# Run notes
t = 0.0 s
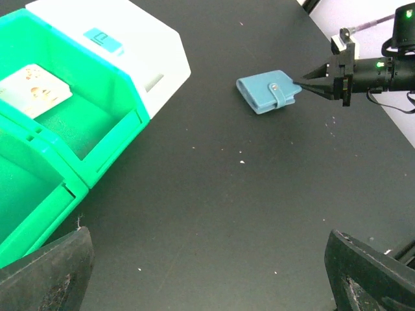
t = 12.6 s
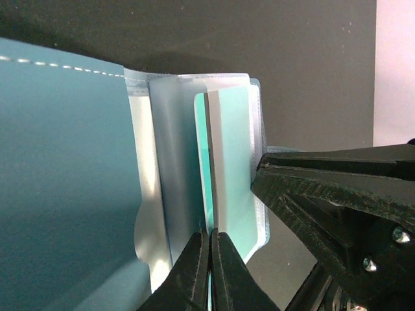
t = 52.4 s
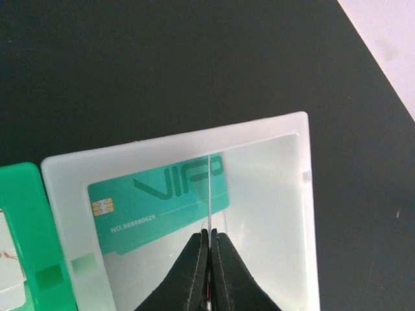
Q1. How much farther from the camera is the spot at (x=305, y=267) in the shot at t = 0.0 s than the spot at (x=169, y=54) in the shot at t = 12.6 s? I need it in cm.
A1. 24.5 cm

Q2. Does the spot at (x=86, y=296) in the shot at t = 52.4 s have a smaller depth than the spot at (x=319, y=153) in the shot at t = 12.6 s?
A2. yes

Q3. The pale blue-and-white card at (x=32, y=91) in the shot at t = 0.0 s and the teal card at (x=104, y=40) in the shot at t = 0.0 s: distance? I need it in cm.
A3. approx. 14.0 cm

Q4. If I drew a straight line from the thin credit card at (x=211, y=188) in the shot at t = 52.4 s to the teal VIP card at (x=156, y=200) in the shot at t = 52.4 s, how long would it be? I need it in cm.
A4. approx. 4.2 cm

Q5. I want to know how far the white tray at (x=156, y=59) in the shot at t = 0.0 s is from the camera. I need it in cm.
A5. approx. 39.4 cm

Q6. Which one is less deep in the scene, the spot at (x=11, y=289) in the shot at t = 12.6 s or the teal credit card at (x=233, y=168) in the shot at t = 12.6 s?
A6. the spot at (x=11, y=289) in the shot at t = 12.6 s

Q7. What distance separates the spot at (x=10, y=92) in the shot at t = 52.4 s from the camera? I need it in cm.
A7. approx. 13.0 cm

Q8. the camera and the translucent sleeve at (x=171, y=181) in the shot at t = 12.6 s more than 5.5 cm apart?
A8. yes

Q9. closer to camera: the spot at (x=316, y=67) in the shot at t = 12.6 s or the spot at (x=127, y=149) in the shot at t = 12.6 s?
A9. the spot at (x=127, y=149) in the shot at t = 12.6 s

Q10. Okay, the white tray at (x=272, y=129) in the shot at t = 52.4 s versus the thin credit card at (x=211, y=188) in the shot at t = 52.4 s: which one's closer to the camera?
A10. the white tray

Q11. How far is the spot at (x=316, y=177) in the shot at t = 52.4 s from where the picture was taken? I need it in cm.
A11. approx. 27.1 cm

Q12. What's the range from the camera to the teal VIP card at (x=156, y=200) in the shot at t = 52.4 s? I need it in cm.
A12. approx. 16.1 cm

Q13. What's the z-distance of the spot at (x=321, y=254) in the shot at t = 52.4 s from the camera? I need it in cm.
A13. approx. 28.7 cm

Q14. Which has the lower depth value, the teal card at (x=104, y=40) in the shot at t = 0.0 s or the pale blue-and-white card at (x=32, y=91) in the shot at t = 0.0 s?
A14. the pale blue-and-white card

